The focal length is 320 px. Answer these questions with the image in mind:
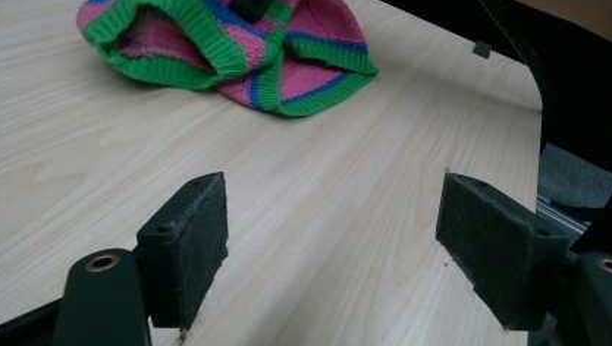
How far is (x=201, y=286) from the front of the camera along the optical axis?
0.080m

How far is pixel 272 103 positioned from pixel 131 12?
10.5 centimetres

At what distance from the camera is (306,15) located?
0.880 ft

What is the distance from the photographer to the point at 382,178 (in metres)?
0.217

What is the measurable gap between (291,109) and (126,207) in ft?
0.423

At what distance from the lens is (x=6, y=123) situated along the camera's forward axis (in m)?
0.180

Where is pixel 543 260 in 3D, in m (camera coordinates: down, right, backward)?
(0.019, 0.051, -0.068)

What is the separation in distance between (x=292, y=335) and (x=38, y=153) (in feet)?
0.544

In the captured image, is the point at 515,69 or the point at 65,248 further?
the point at 515,69

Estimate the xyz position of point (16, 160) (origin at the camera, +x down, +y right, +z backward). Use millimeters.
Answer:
(-7, -153, -166)

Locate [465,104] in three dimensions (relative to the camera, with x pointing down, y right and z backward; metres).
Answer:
(-0.066, 0.155, -0.308)

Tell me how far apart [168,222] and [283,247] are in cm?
10.3

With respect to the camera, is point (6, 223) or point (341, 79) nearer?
point (6, 223)

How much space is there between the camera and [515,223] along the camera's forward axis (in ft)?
0.235

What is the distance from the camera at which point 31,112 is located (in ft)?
0.622

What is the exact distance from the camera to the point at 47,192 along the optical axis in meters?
0.159

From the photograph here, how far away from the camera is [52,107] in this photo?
19.5 centimetres

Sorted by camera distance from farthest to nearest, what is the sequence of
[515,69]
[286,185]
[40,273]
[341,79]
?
[515,69]
[341,79]
[286,185]
[40,273]

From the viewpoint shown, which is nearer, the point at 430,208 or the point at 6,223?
the point at 6,223

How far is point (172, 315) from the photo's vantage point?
7.0cm

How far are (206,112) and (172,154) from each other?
4.5 cm

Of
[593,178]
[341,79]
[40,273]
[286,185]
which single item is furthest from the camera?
[593,178]

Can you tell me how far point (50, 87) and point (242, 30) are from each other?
13.3 centimetres
